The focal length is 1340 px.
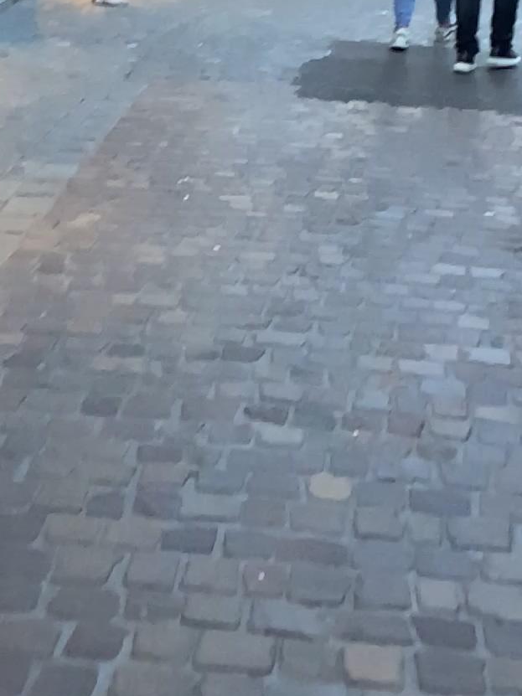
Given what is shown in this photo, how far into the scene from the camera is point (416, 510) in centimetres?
264

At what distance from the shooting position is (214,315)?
3604 millimetres

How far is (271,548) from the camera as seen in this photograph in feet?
8.11

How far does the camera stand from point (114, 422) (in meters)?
2.95

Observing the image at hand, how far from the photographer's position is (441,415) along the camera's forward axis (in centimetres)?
306

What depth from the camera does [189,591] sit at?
232 cm
